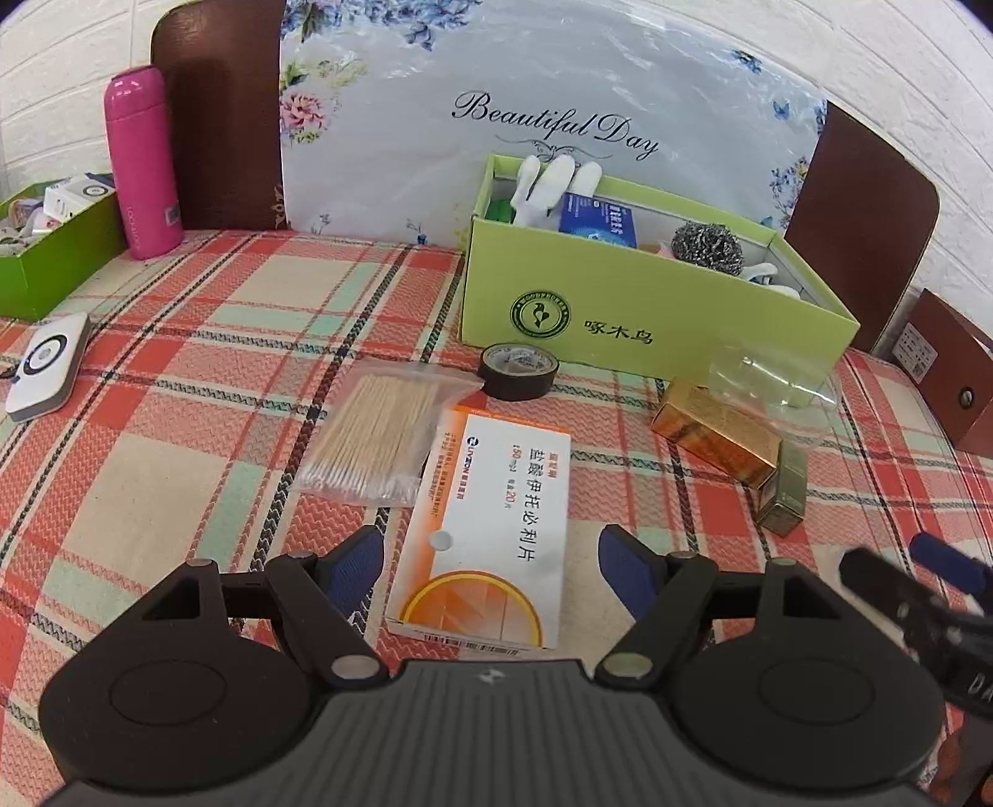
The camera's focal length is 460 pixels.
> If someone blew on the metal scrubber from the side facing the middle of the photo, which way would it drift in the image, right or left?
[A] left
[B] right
[B]
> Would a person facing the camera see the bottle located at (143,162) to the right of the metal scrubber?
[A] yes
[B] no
[A]
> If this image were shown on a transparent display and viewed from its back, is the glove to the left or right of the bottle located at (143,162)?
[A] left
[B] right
[A]
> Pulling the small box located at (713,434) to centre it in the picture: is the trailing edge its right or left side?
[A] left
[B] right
[B]
